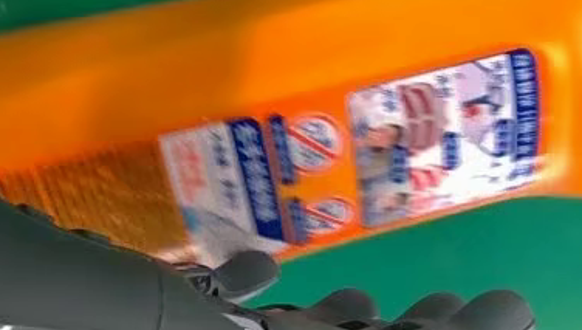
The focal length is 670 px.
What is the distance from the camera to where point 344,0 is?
0.146 m

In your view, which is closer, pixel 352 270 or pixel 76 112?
pixel 76 112

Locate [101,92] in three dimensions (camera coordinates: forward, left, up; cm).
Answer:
(14.1, 4.0, 1.5)

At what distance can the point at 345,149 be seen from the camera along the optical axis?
0.149 m

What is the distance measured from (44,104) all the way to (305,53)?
57 mm

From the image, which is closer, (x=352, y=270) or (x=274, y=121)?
(x=274, y=121)

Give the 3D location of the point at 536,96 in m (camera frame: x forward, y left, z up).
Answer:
(0.152, -0.055, 0.015)

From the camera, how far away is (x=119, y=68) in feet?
0.464

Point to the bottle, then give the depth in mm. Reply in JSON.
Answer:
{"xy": [420, 115], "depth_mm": 149}

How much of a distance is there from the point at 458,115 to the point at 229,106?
51mm

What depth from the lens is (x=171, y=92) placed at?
14.2 cm

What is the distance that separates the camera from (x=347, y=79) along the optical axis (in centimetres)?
14.5

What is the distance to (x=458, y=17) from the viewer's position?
14.8 centimetres

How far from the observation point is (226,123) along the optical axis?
144 mm

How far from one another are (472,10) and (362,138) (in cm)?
3.6

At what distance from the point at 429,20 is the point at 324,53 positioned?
0.024 metres

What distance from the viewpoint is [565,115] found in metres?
0.155

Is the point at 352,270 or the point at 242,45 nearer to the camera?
the point at 242,45
